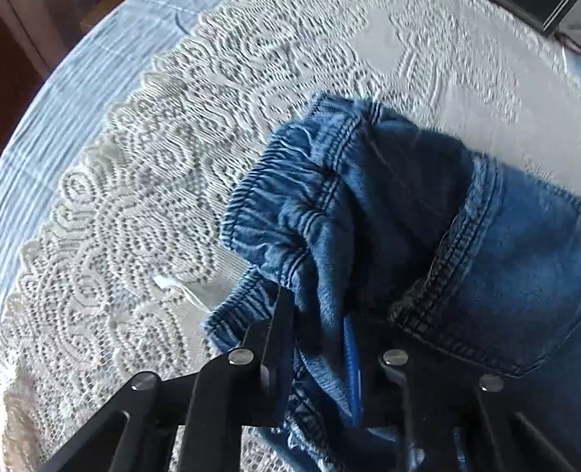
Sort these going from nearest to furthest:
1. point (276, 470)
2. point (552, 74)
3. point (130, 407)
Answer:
point (130, 407) → point (276, 470) → point (552, 74)

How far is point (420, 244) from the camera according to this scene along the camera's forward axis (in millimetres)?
132

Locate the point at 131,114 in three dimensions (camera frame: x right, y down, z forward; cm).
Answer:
(-11.4, -8.3, 19.1)

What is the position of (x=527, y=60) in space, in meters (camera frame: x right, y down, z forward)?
(0.260, -0.192, 0.236)

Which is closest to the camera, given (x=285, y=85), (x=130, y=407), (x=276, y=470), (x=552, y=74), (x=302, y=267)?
(x=130, y=407)

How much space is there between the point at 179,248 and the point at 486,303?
16.6 centimetres

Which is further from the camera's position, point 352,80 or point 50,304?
point 352,80

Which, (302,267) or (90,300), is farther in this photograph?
(90,300)

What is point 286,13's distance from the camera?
0.22 meters

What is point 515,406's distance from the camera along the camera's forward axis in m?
0.05

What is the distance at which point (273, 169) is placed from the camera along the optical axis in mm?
132

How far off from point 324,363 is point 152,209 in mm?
131

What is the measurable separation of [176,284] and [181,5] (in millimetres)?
249

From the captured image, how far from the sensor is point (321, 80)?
0.20 m

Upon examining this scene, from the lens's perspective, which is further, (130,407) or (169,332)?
(169,332)

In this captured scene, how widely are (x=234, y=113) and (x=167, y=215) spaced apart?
79 mm

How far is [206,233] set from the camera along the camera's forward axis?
17.5 centimetres

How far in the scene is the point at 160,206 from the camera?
0.18 metres

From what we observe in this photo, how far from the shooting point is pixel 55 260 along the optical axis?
165mm

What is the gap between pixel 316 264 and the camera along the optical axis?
114mm

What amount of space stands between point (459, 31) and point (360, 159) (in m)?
0.25

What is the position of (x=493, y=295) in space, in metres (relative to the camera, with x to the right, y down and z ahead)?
(0.100, 0.031, 0.131)

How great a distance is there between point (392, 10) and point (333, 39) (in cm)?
8.7
